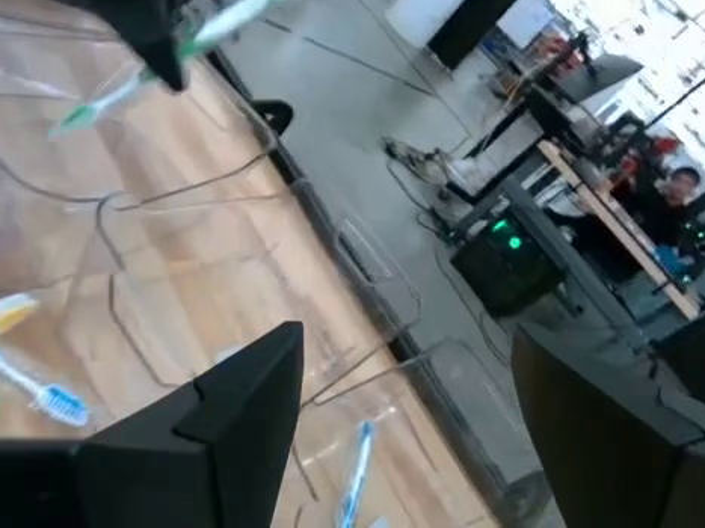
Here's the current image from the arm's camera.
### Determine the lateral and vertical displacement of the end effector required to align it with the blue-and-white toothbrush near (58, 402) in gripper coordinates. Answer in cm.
Left: 19.5 cm, down: 13.0 cm

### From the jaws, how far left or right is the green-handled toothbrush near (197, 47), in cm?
Left: 12.7 cm

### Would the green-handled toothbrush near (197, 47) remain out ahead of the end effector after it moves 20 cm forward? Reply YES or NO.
YES

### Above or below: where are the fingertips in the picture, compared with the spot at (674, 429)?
Above

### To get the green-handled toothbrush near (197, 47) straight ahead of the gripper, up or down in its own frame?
Up

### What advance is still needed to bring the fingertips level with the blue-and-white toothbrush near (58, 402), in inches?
6.0 in

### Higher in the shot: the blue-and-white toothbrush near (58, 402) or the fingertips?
The fingertips

